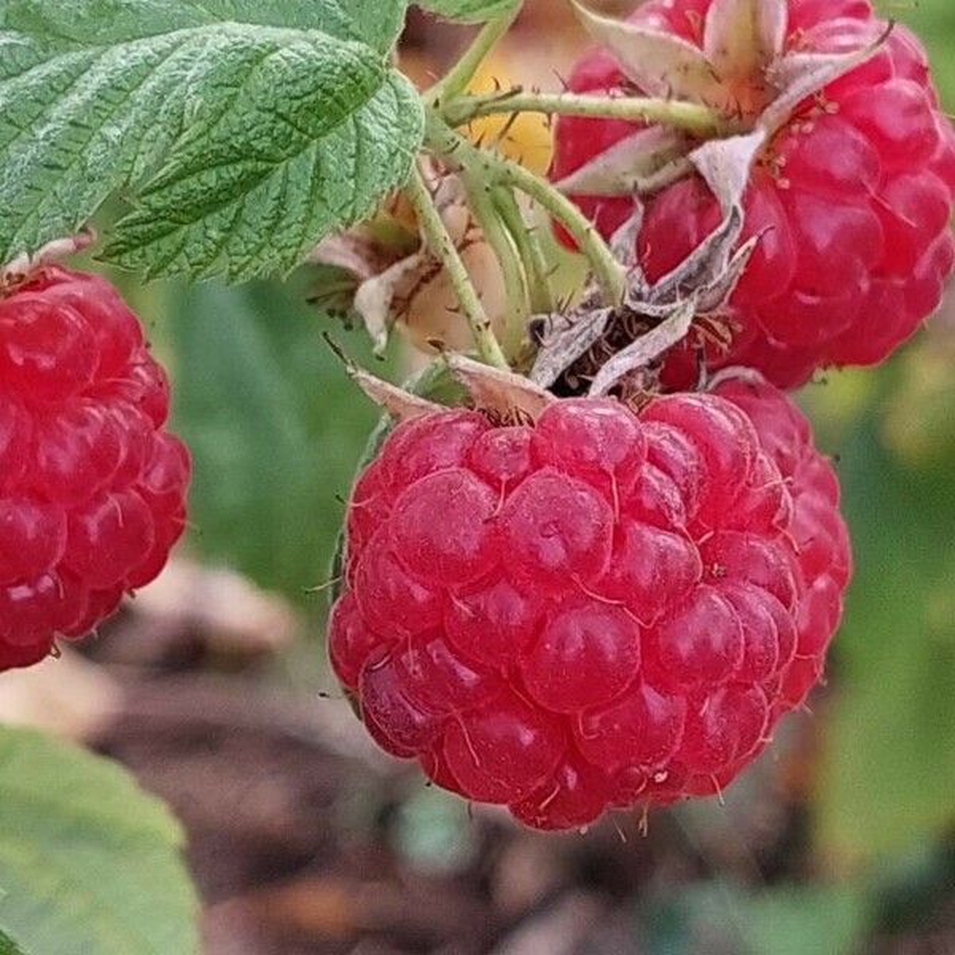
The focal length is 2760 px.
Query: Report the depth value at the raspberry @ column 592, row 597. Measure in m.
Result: Around 0.117m
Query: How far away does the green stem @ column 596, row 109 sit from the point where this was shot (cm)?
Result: Around 13.1cm
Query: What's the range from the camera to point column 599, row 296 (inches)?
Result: Around 5.0in
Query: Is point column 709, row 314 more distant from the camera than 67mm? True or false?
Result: True
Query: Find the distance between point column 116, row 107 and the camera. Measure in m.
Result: Around 0.118m
